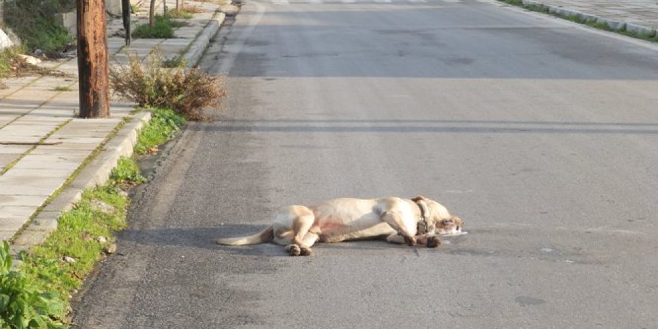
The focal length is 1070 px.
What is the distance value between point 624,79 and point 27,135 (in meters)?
9.03

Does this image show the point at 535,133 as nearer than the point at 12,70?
Yes

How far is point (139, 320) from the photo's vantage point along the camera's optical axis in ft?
18.6

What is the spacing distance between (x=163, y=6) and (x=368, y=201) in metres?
20.8

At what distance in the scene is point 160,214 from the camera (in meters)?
8.01

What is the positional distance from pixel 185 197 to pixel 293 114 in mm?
4399

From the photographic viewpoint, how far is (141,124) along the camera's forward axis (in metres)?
11.1

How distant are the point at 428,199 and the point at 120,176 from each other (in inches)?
116

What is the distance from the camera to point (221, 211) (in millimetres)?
8109

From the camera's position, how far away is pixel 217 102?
42.1ft

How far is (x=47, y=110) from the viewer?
39.5 ft

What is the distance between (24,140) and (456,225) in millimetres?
4755

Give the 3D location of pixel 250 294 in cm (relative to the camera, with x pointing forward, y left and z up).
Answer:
(612, 45, -74)

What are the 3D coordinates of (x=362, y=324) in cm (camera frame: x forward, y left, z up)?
(560, -17, -84)

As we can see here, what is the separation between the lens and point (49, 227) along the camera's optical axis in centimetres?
705

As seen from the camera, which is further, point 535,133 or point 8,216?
point 535,133

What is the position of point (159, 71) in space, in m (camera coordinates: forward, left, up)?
(12.26, 1.94, 1.07)

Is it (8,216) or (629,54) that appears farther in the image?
(629,54)

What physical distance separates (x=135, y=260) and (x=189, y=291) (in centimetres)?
77

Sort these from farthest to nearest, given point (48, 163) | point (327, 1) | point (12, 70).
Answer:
1. point (327, 1)
2. point (12, 70)
3. point (48, 163)

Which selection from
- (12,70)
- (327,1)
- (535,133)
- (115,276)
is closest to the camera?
(115,276)

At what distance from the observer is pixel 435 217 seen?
7.22m

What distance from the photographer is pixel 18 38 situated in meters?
17.0
